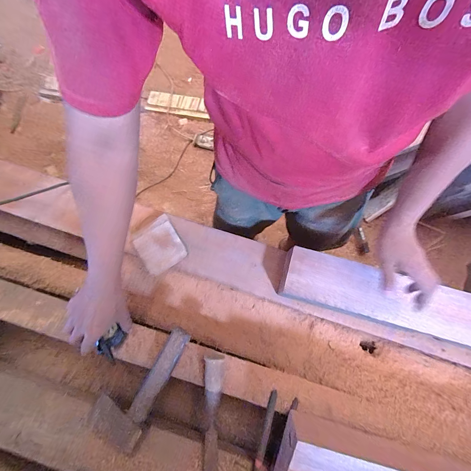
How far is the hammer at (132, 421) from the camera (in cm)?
53.4
